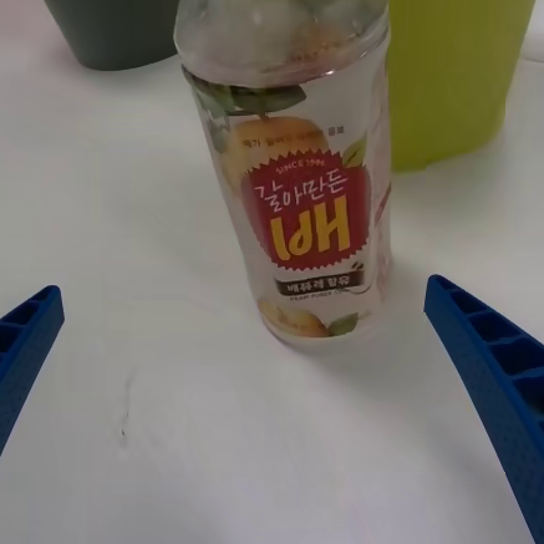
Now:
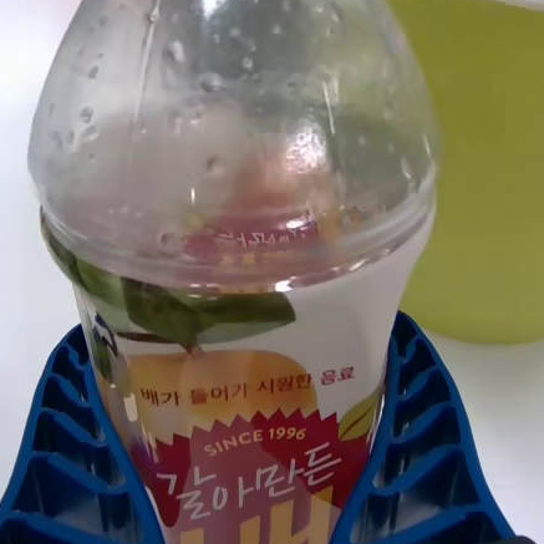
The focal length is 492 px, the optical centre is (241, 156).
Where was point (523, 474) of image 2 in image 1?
[492, 244]
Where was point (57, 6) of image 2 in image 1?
out of view
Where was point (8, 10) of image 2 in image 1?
out of view
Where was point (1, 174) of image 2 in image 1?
out of view
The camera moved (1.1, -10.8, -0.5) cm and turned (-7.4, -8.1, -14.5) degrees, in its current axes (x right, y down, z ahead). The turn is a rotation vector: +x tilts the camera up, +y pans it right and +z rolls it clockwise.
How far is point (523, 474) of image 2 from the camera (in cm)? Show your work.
In image 1: (492, 244)
Lens distortion: too large to triangulate
Depth by eye ≈ 23.7 cm
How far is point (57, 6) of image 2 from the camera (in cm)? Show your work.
In image 1: out of view, so can't triangulate
Depth by eye ≈ 66.5 cm
